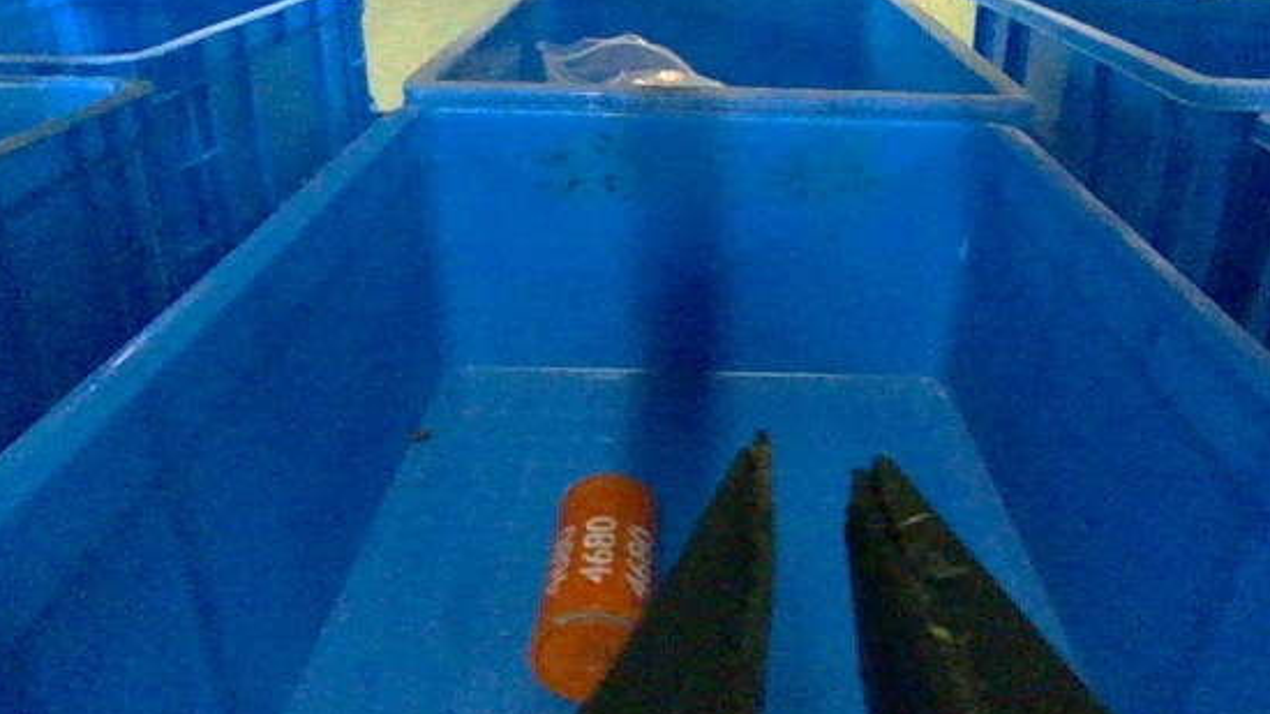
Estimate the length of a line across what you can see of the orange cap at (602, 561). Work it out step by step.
Real span ≈ 8.8 cm
Edge pixels: (573, 701), (621, 475)
Apparent span = √((621 - 573)² + (701 - 475)²) = 231 px
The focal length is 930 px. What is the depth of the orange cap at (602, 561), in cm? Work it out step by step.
Distance from the camera = focal length · real span / apparent span = 930 · 8.8 / 231 = 35.4 cm
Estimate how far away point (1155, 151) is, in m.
0.58
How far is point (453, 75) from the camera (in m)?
0.56
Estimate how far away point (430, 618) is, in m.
0.38
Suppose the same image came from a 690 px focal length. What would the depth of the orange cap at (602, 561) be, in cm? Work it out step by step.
Distance from the camera = focal length · real span / apparent span = 690 · 8.8 / 231 = 26.3 cm
